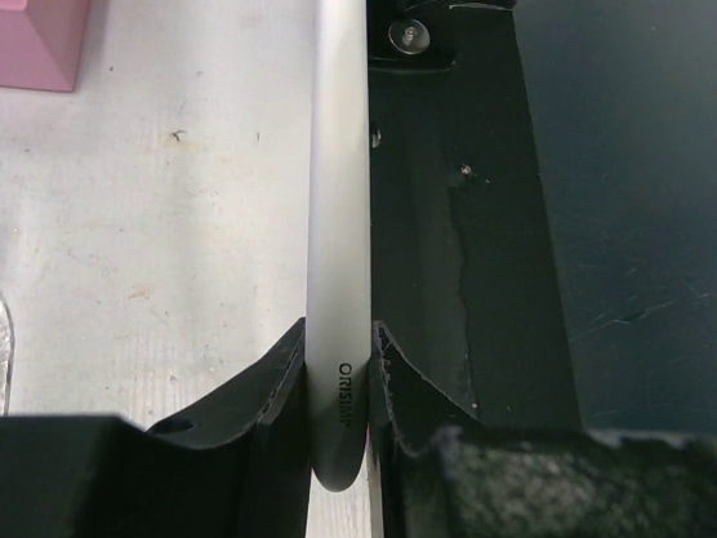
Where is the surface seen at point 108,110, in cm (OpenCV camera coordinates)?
(-15.4, -9.8, 31.2)

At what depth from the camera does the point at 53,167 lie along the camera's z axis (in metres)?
0.297

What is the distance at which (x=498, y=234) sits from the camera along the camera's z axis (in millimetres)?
339

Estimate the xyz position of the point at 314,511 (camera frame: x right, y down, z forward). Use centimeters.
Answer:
(-2.5, 13.4, 27.8)

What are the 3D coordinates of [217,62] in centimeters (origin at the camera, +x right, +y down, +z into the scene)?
(-9.3, -13.6, 33.3)

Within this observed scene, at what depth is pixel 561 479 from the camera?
3.1 centimetres

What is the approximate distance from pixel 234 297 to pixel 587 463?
0.280m

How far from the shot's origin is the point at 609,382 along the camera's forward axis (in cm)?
32.8

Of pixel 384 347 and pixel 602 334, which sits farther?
pixel 602 334

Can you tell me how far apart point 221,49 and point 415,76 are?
0.440 feet

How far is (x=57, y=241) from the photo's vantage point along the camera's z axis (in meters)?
0.287

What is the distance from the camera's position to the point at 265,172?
0.321 metres

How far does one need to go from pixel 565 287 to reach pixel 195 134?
26.1 cm

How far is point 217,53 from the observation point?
335 mm

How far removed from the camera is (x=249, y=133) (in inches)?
12.81

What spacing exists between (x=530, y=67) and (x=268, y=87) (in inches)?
7.72

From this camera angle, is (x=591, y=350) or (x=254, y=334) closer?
(x=254, y=334)

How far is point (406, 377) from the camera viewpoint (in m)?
0.098

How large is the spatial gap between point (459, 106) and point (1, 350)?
31.9 centimetres

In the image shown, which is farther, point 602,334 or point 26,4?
point 602,334

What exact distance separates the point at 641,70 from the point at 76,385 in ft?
1.492

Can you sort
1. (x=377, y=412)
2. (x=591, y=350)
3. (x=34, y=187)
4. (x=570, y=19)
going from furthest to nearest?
(x=570, y=19) → (x=591, y=350) → (x=34, y=187) → (x=377, y=412)

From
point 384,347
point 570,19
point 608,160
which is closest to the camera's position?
point 384,347
